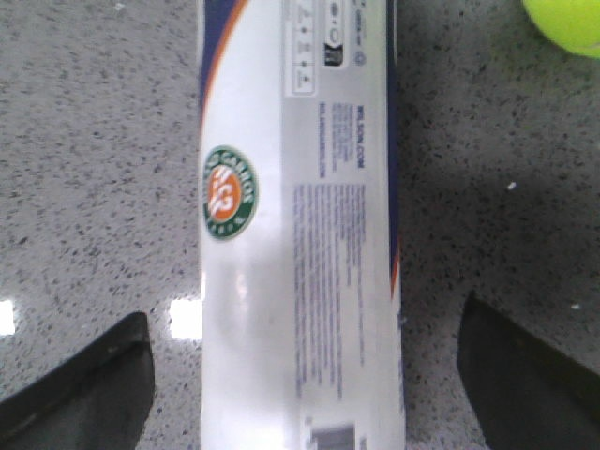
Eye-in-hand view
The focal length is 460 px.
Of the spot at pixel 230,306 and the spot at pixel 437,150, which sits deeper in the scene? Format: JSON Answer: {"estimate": "spot at pixel 437,150"}
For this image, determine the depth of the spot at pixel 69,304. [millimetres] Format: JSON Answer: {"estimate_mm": 238}
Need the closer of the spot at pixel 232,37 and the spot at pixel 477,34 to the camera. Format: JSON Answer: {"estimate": "spot at pixel 232,37"}
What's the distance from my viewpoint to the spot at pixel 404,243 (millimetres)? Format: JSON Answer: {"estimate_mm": 204}
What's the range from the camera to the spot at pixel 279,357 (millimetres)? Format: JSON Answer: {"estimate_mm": 141}
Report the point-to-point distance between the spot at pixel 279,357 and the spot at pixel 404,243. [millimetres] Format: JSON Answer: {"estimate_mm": 88}
